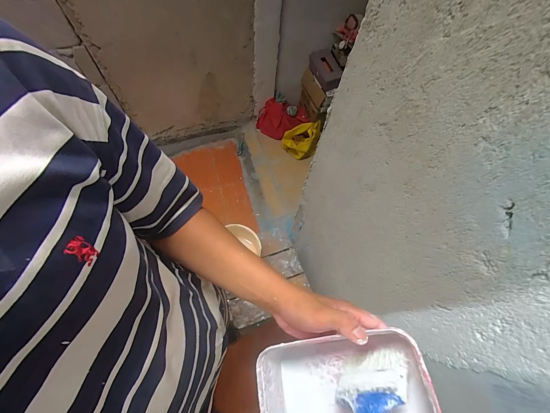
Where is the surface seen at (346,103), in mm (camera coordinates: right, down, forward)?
(179, -258, 652)

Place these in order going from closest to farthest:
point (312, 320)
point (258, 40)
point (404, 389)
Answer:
1. point (404, 389)
2. point (312, 320)
3. point (258, 40)

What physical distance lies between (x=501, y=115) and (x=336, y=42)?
4.522ft

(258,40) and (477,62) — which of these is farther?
(258,40)

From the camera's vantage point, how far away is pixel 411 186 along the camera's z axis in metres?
0.503

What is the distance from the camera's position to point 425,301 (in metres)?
0.544

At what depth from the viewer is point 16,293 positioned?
0.154 m

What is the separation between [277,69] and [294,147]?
467 mm

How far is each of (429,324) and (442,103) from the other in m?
0.441

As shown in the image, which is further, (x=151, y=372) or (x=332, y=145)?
(x=332, y=145)

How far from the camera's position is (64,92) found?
206 millimetres

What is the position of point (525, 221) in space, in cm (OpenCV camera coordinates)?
(31.6, 1.8, 32.8)

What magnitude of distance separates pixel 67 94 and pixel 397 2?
51.0 cm

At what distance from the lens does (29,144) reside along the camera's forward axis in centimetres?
17.4

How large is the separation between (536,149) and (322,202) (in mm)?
681

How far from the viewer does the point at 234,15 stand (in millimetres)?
1244

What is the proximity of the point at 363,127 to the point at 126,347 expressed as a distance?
1.947 ft

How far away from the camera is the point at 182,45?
4.931 ft

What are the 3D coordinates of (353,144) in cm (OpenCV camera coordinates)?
(20.1, -15.7, 66.3)

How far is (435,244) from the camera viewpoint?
481 millimetres

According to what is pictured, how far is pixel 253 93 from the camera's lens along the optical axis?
1.628 m

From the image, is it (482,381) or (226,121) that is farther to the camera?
(226,121)

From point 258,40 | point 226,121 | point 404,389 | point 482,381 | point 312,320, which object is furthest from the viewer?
point 226,121
